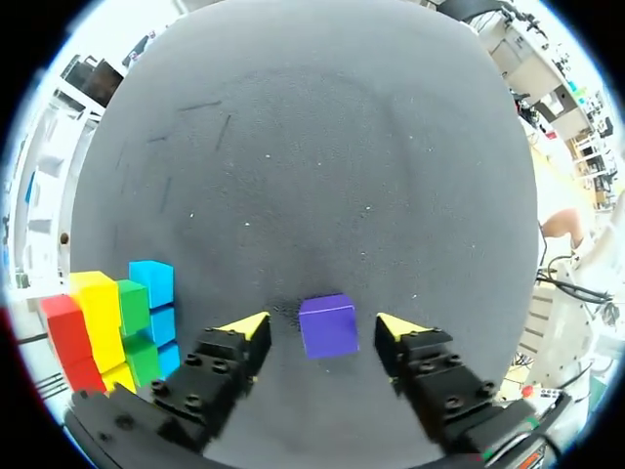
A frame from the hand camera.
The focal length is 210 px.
<question>Work out how far the spot at (400, 298) is from the camera's viewpoint.</question>
<answer>around 0.133m</answer>
<question>Find the distance between the spot at (315, 173) and the camera.</question>
<answer>around 0.138m</answer>
<question>how far is it the spot at (248, 118) to the spot at (315, 173)</question>
<answer>around 0.078m</answer>
<question>How far back from the lens is the spot at (248, 118)?</question>
<answer>around 0.141m</answer>
<question>Compute the depth of the spot at (301, 251) in camera coordinates.</question>
<answer>around 0.135m</answer>
<question>How far is the spot at (466, 386) from the spot at (400, 298)?</question>
<answer>around 0.092m</answer>
